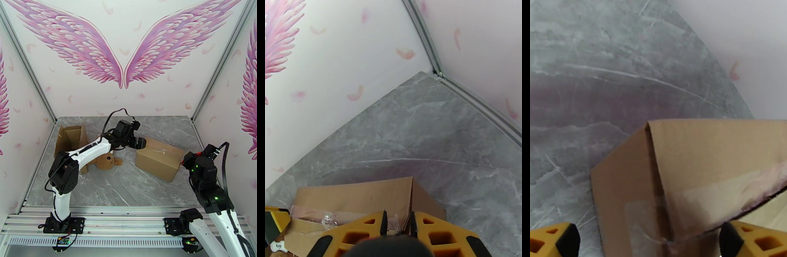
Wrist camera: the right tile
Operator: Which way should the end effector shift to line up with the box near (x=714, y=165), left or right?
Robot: Confirmed: right.
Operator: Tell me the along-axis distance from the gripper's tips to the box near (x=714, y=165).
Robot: Roughly 3.8 centimetres ahead of the tips.
